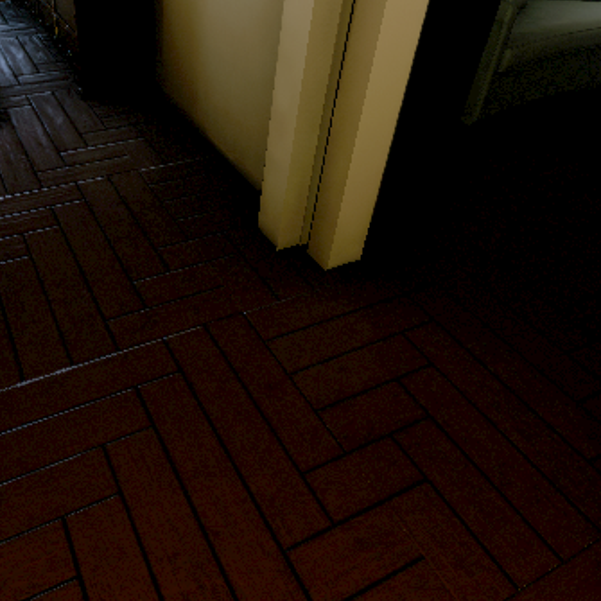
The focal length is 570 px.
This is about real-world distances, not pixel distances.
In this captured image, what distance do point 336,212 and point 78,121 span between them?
1.59 m

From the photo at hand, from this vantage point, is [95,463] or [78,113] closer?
[95,463]

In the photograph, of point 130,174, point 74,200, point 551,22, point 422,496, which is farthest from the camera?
point 551,22

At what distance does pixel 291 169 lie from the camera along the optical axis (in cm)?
195

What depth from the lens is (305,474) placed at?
60.1 inches

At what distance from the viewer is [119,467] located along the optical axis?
56.6 inches

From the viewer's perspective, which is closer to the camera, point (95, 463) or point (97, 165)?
point (95, 463)

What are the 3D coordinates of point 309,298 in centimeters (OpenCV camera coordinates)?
(2, -2, 201)

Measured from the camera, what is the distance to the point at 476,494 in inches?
62.1

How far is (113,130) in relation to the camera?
8.89 ft

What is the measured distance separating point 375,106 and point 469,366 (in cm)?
84

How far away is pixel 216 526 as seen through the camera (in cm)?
138

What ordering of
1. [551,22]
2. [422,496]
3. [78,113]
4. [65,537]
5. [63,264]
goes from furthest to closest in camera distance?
[551,22]
[78,113]
[63,264]
[422,496]
[65,537]

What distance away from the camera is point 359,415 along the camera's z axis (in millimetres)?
1690

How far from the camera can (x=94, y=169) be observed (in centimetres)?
242

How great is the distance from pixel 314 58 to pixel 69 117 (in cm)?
163

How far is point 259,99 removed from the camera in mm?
2242

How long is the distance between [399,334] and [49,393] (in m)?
1.10

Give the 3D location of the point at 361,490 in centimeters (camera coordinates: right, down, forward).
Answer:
(14, 46, 152)

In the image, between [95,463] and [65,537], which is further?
[95,463]

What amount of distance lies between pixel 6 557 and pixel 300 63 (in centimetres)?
152

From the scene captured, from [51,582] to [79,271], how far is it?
1022 mm

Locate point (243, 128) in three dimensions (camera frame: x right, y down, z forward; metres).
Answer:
(-0.25, -0.75, 2.42)
